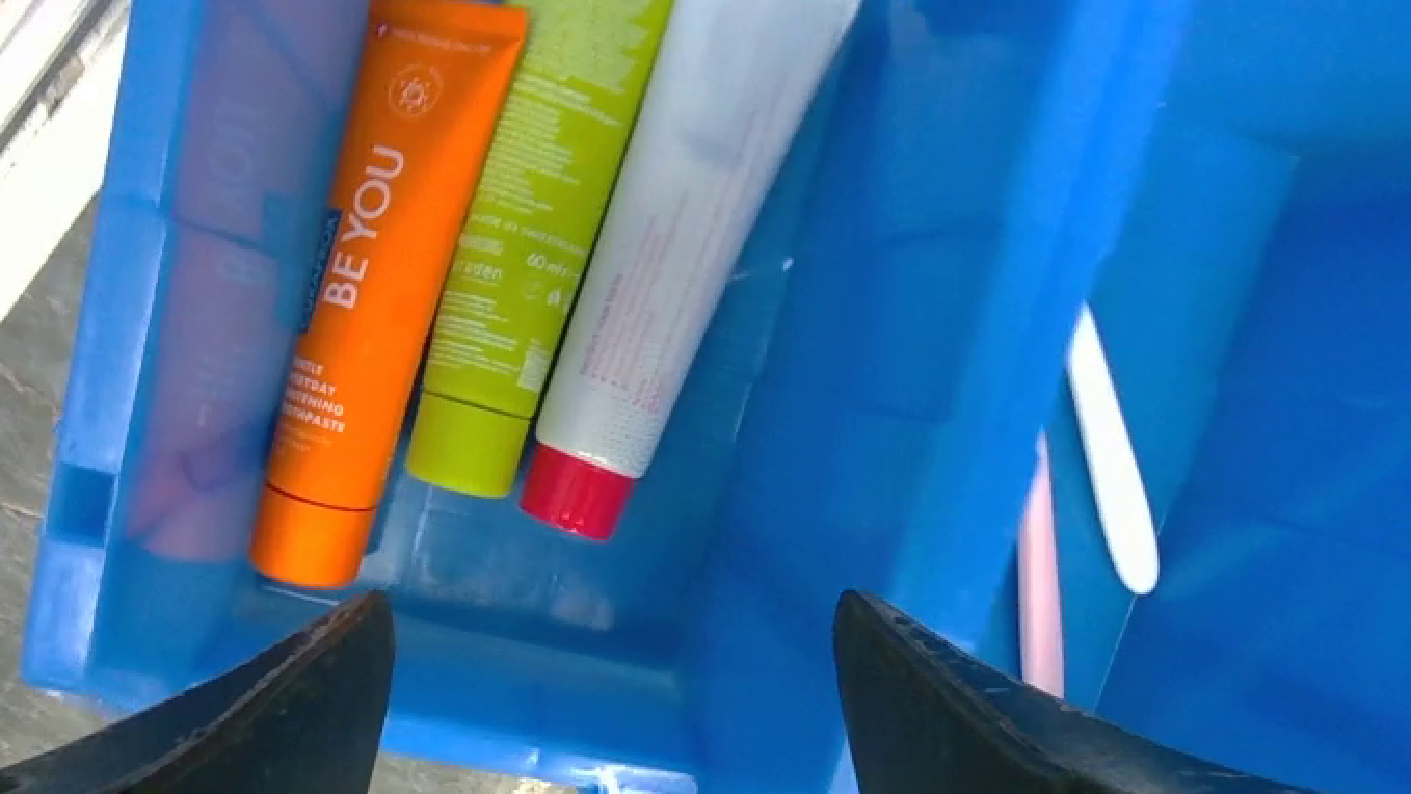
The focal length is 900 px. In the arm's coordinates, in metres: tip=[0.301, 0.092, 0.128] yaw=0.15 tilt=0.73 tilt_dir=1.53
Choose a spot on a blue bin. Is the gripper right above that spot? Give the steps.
Blue bin: at (1200, 165)
Where the gripper would land: (560, 517)
Error right in the image ~ 0.202 m
Error up in the image ~ 0.098 m
Image right, in the arm's axes = (cos(yaw), sin(yaw)) = (cos(0.15), sin(0.15)) = (0.989, 0.149)
Image up, in the arm's axes = (-sin(yaw), cos(yaw)) = (-0.149, 0.989)
Move = error right * image right + error up * image up = 0.202 * (0.989, 0.149) + 0.098 * (-0.149, 0.989) = (0.185, 0.127) m
Goal = tip + move = (0.301, 0.092) + (0.185, 0.127) = (0.486, 0.219) m
Distance to move = sqrt(0.185**2 + 0.127**2) = 0.224 m
Lined up (within 0.02 m)? 0.224 >= 0.02, so no
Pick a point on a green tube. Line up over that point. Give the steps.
Green tube: at (539, 206)
Where the gripper would land: (560, 517)
Error right in the image ~ -0.003 m
Error up in the image ~ 0.078 m
Image right, in the arm's axes = (cos(yaw), sin(yaw)) = (cos(0.15), sin(0.15)) = (0.989, 0.149)
Image up, in the arm's axes = (-sin(yaw), cos(yaw)) = (-0.149, 0.989)
Move = error right * image right + error up * image up = -0.003 * (0.989, 0.149) + 0.078 * (-0.149, 0.989) = (-0.015, 0.077) m
Goal = tip + move = (0.301, 0.092) + (-0.015, 0.077) = (0.286, 0.169) m
Distance to move = sqrt((-0.015)**2 + 0.077**2) = 0.078 m
Lined up already (within 0.02 m)? 0.078 >= 0.02, so no
